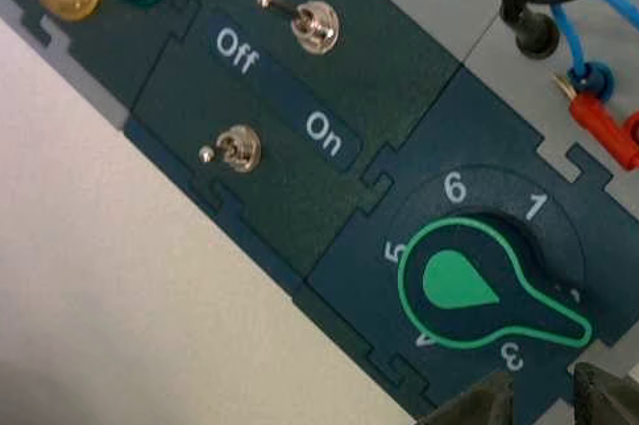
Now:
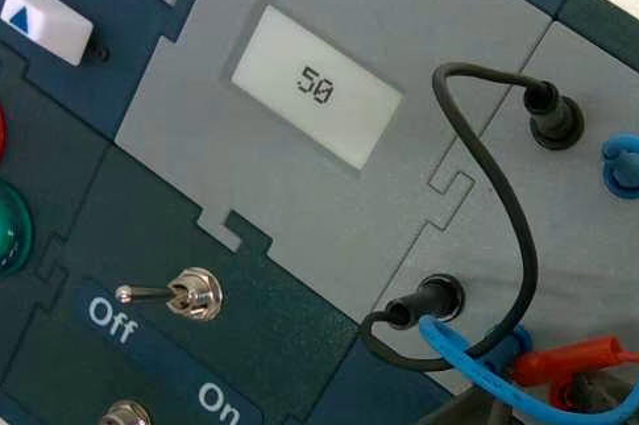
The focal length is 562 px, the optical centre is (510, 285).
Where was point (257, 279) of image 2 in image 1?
[372, 16]
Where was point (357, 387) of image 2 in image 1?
[450, 119]
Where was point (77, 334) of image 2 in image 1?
[203, 63]
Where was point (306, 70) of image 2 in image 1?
out of view
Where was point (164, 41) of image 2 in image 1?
out of view
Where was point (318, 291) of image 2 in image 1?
[426, 29]
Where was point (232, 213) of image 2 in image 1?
out of view
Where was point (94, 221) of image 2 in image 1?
out of view
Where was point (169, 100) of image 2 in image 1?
out of view
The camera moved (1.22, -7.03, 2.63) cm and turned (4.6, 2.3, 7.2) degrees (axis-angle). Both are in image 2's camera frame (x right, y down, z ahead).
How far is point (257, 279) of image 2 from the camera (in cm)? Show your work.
In image 1: (372, 16)
Lens distortion: small
With the camera's turn undone = (372, 16) rotated by (-4.6, -2.3, -7.2) degrees = (324, 87)
Shift in y = 87 - 279 = -192 px
Pixels from centre = 87 - 285 = -198 px
Depth = (focal length * move down - pixels from centre * move ahead) / shift = (562 * (-7.03) - (-198) * 2.63) / (-192) = (-3950.86 - (-520.74)) / (-192) = -3430.12 / (-192) = 17.9 cm
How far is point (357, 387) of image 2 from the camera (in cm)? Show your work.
In image 1: (450, 119)
Lens distortion: small
With the camera's turn undone = (450, 119) rotated by (-4.6, -2.3, -7.2) degrees = (411, 176)
Shift in y = 176 - 387 = -211 px
Pixels from centre = 176 - 285 = -109 px
Depth = (focal length * move down - pixels from centre * move ahead) / shift = (562 * (-7.03) - (-109) * 2.63) / (-211) = (-3950.86 - (-286.67)) / (-211) = -3664.19 / (-211) = 17.4 cm
